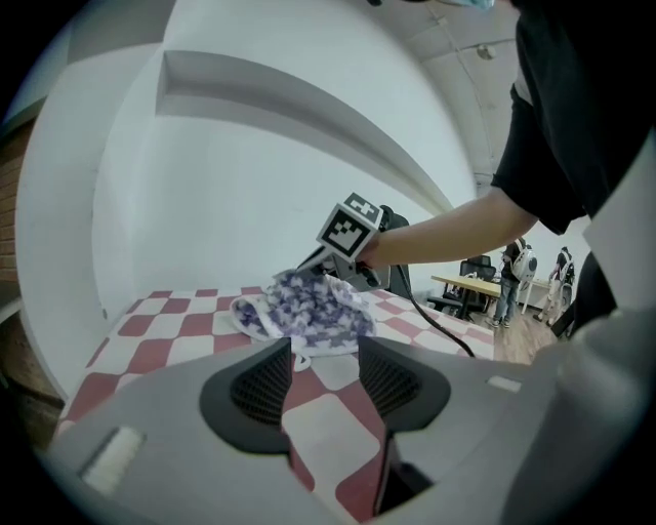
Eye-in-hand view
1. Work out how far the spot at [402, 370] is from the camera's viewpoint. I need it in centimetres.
approximately 6.5 cm
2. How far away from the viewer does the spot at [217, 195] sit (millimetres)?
approximately 423 mm
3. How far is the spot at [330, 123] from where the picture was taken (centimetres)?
approximately 57.0 cm
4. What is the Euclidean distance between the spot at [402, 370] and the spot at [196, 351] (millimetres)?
approximately 274 mm
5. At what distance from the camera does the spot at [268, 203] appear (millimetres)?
approximately 526 mm
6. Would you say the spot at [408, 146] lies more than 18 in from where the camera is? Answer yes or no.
yes
